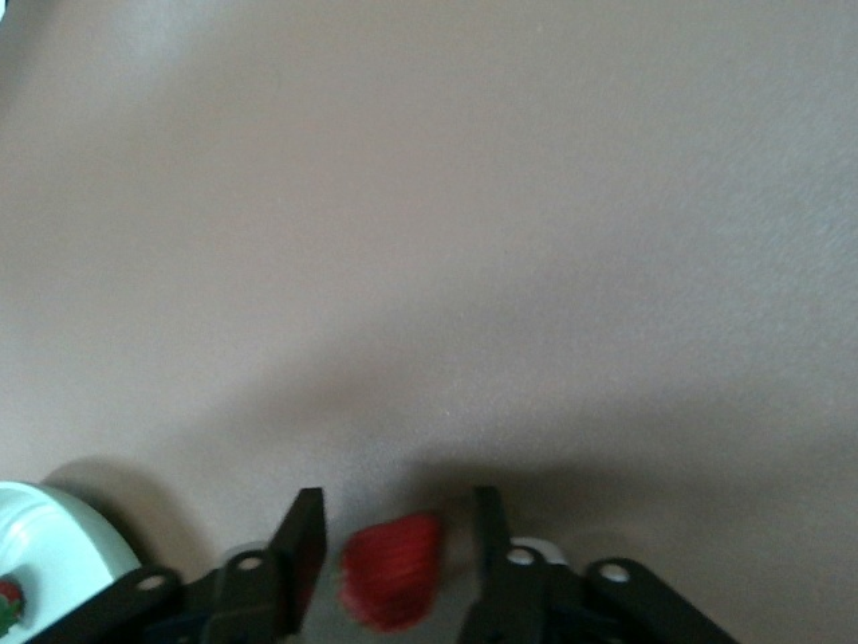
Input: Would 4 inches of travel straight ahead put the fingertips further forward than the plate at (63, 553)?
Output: Yes.
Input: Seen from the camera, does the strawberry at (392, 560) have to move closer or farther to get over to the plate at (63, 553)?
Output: Farther.
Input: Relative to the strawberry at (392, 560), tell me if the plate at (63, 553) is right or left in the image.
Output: Left.
